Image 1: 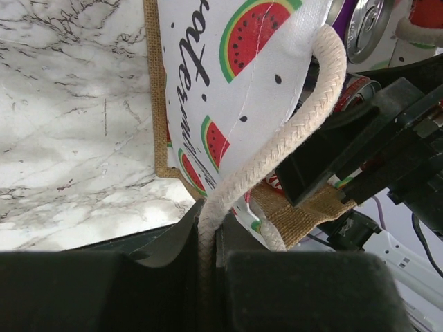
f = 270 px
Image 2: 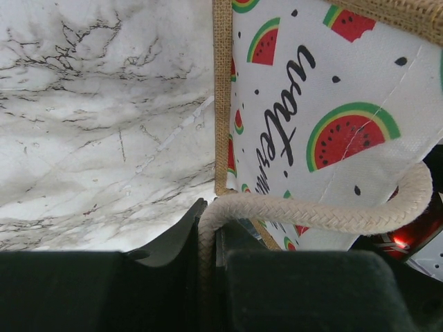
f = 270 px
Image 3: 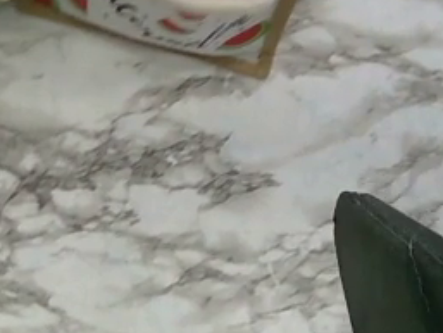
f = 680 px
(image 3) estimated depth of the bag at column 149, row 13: 468 mm.
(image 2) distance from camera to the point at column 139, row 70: 178 mm.
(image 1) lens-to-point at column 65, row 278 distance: 32 mm.
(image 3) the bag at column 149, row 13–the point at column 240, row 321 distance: 239 mm.
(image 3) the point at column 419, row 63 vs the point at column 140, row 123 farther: The point at column 419, row 63.
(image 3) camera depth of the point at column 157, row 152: 544 mm.
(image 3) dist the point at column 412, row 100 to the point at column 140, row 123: 256 mm.
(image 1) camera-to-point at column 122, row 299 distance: 32 mm.
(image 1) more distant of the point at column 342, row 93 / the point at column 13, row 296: The point at column 342, row 93.
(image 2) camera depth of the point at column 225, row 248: 80 mm.
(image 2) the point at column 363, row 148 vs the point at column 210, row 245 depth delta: 22 mm.
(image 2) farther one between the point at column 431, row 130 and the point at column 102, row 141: The point at column 102, row 141.
